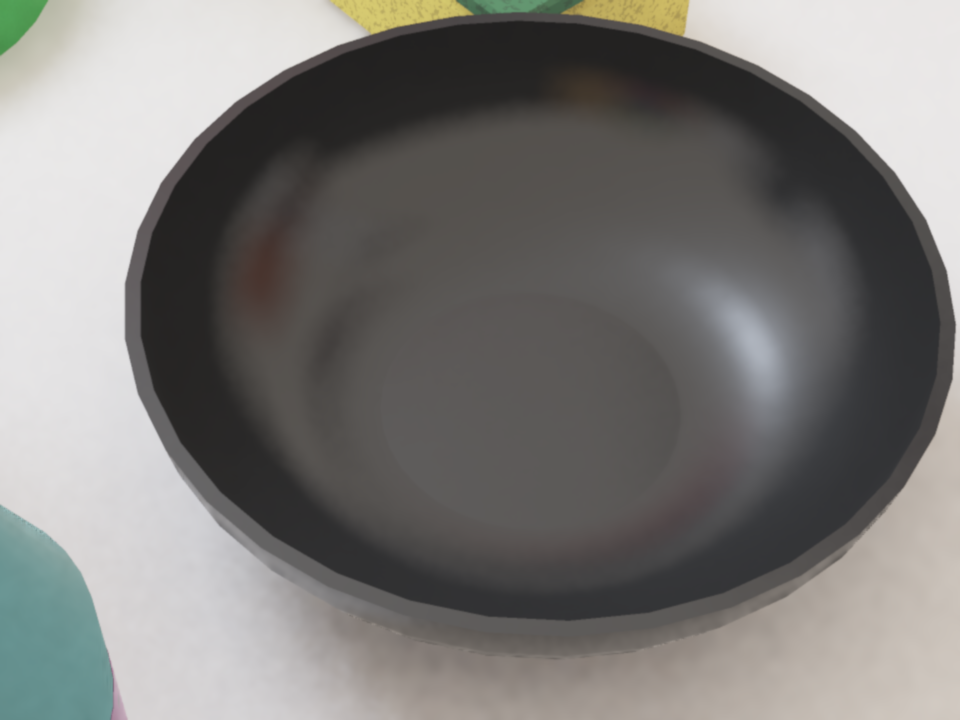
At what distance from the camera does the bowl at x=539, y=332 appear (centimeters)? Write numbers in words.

Thirty-eight centimetres

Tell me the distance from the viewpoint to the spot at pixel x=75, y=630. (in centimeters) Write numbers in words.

Twenty-two centimetres

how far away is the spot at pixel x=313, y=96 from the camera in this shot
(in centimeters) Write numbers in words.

Thirty-eight centimetres

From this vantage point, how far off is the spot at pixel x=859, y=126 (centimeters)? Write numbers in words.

Forty-three centimetres

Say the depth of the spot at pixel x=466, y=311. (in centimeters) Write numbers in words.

Thirty-eight centimetres

